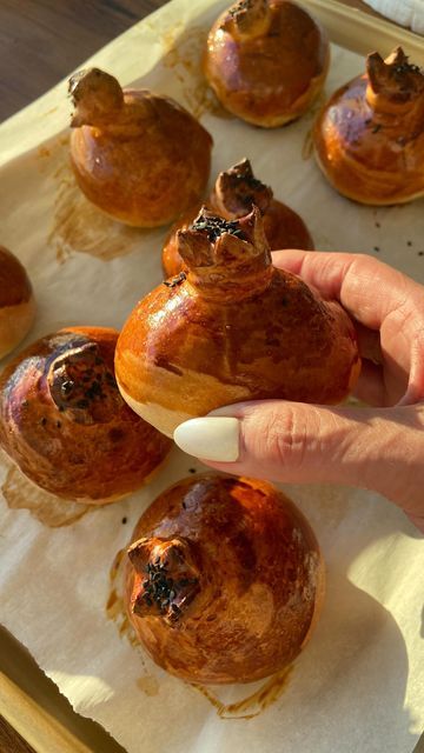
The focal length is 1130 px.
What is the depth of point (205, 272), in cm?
35.2
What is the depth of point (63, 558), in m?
0.48
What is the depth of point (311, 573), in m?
0.44
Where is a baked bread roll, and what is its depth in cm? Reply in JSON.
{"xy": [231, 332], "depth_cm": 36.5}
